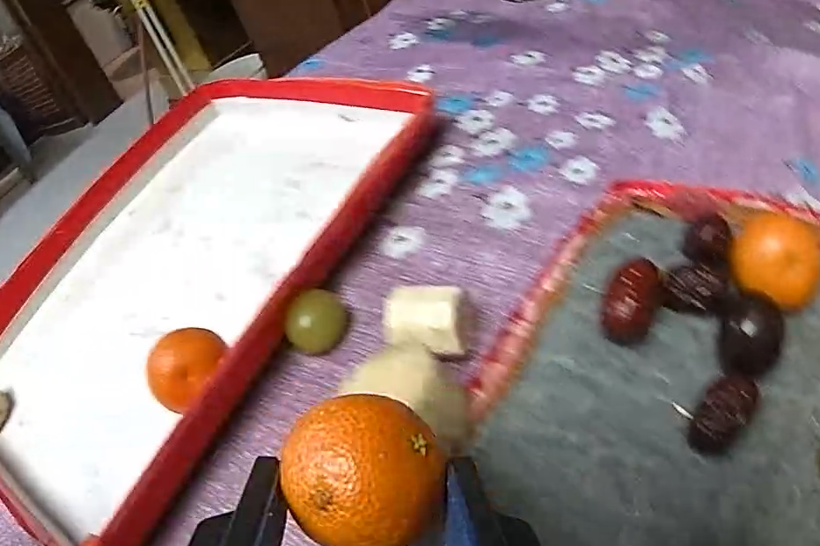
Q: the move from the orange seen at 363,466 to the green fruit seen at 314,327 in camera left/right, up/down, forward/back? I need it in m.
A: 0.018 meters to the left, 0.028 meters up, 0.114 meters forward
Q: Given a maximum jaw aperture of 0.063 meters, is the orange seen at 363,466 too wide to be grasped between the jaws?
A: no
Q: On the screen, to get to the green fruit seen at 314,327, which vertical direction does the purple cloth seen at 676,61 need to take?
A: down
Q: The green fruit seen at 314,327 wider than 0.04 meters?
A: no
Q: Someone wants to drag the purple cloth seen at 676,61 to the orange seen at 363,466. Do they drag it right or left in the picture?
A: left
